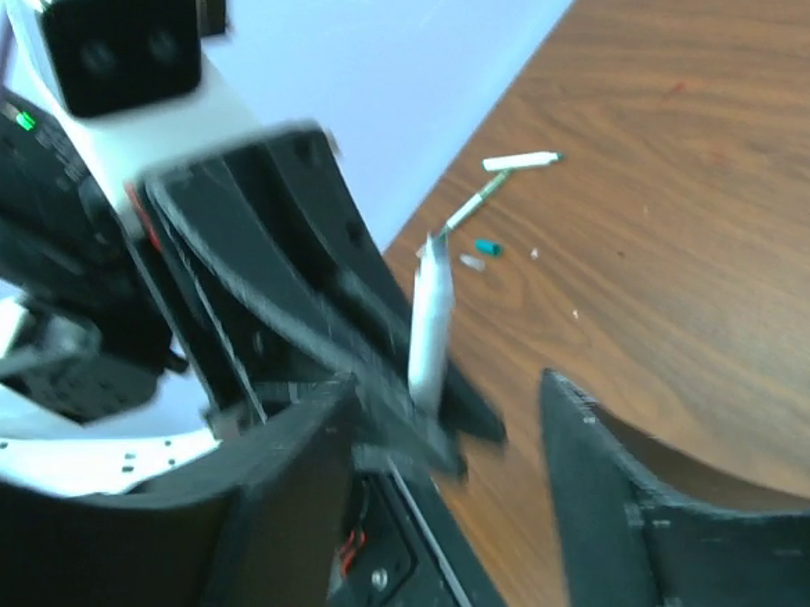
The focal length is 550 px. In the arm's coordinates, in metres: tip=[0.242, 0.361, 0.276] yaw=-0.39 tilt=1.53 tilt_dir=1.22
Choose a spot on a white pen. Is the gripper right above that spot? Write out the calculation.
White pen: at (434, 291)
Going straight down, the gripper lands at: (445, 383)
Offset right in the picture ~ 0.016 m (measured parallel to the ground, though from here the point appears left of the landing spot)
Offset up in the picture ~ 0.010 m
Picture right, in the arm's axes = (cos(yaw), sin(yaw)) = (cos(-0.39), sin(-0.39)) = (0.925, -0.380)
Picture up, in the arm's axes = (-sin(yaw), cos(yaw)) = (0.380, 0.925)
Move = offset right * picture right + offset up * picture up = 0.016 * (0.925, -0.380) + 0.010 * (0.380, 0.925) = (0.019, 0.003) m
New position = tip + move = (0.242, 0.361) + (0.019, 0.003) = (0.261, 0.364) m
Distance to move = sqrt(0.019**2 + 0.003**2) = 0.019 m
Lined up (within 0.02 m)? 0.019 < 0.02, so yes
